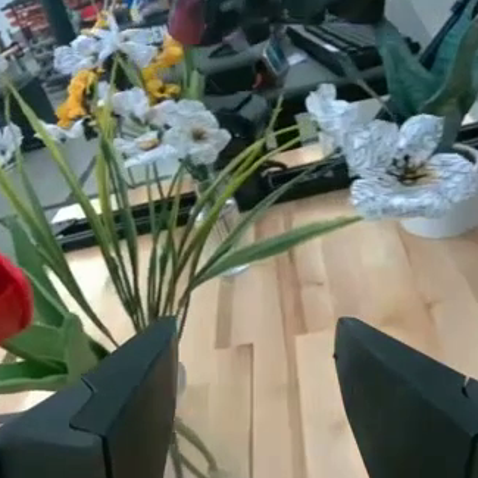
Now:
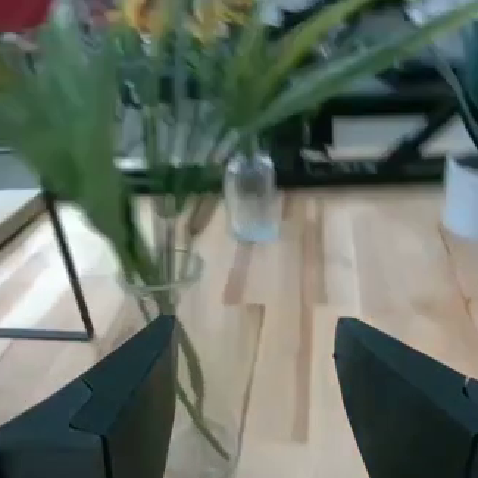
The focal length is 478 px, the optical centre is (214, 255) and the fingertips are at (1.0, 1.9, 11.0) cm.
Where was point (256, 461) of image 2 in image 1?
out of view
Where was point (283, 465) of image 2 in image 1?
out of view
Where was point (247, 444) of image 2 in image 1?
out of view
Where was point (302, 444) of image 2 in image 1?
out of view
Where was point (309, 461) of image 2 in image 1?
out of view
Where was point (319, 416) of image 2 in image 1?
[315, 453]
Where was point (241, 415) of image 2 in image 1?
[249, 462]
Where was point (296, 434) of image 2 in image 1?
[296, 473]
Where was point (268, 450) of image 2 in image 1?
out of view
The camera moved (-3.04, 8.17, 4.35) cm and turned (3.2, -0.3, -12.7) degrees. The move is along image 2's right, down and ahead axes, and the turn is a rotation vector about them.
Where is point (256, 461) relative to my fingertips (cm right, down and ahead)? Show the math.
Match in image 1: out of view, so can't triangulate
Estimated depth ≈ 32.1 cm
Right of the camera = (x − centre x) × depth / focal length = (256 − 214) × 32.1 / 478 = 2.8 cm
Down from the camera = (y − centre y) × depth / focal length = (461 − 255) × 32.1 / 478 = 13.8 cm
Offset = (right, down, depth) − fingertips = (2.8, 13.8, 32.1) − (1.0, 1.9, 11.0) = (1.8, 11.9, 21.1) cm
Between the fingers? no
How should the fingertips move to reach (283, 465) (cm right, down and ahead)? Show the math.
Match in image 1: out of view, so can't triangulate
Estimated depth ≈ 31.4 cm
Right of the camera = (x − centre x) × depth / focal length = (283 − 214) × 31.4 / 478 = 4.5 cm
Down from the camera = (y − centre y) × depth / focal length = (465 − 255) × 31.4 / 478 = 13.8 cm
Offset = (right, down, depth) − fingertips = (4.5, 13.8, 31.4) − (1.0, 1.9, 11.0) = (3.5, 11.9, 20.4) cm
Between the fingers? no
